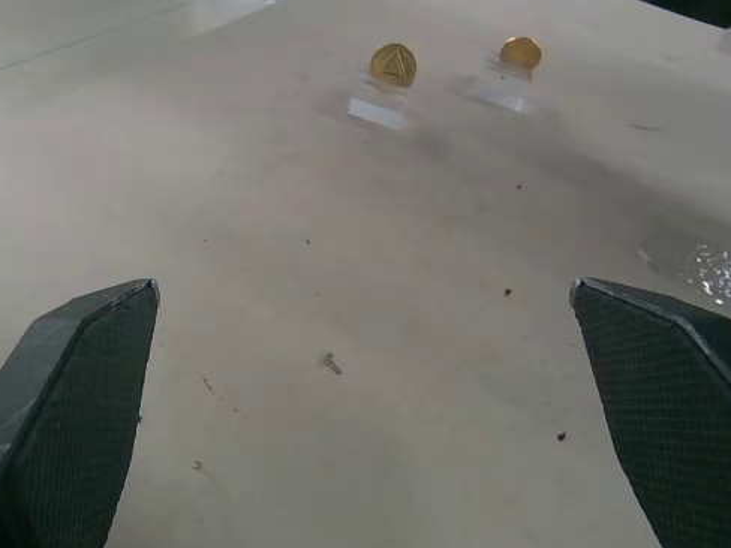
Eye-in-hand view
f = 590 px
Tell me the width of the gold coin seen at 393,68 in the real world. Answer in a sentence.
The gold coin seen at 393,68 is approximately 21 millimeters in width.
